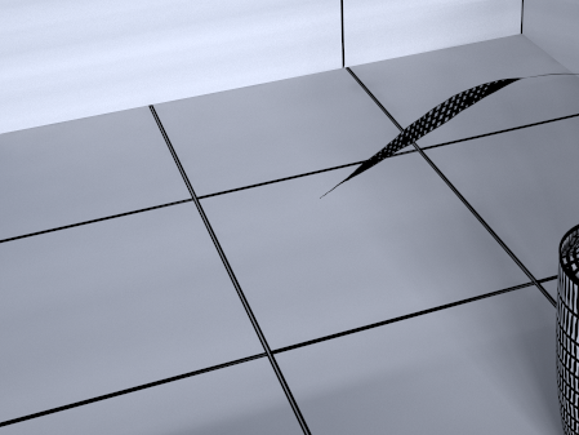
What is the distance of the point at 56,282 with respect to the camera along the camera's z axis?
2.59m

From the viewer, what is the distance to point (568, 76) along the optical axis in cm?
329

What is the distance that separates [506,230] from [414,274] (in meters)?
0.27

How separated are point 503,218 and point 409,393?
0.63m

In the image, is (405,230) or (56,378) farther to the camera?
(405,230)

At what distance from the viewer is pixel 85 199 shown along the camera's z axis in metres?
2.87

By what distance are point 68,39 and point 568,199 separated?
138cm

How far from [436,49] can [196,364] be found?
152 centimetres

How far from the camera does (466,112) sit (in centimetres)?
314

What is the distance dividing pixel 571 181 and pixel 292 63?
930mm

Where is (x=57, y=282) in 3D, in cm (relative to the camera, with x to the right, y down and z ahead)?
(-51, 14, 259)

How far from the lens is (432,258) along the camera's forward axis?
260 cm

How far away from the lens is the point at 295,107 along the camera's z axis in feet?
10.5

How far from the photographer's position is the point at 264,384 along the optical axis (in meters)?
2.30

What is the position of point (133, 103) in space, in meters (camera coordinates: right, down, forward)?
(-0.44, -0.32, 3.25)

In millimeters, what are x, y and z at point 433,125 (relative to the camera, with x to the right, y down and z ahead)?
(212, -133, 1673)

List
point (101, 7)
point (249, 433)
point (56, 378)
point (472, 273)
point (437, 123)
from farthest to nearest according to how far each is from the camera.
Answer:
point (101, 7), point (472, 273), point (56, 378), point (249, 433), point (437, 123)

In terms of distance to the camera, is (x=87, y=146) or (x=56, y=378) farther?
(x=87, y=146)

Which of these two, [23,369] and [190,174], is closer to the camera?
[23,369]

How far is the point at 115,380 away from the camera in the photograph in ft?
7.63

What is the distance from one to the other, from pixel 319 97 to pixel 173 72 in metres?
0.42

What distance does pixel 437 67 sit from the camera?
3.38 meters

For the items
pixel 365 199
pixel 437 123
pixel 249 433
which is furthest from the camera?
pixel 365 199
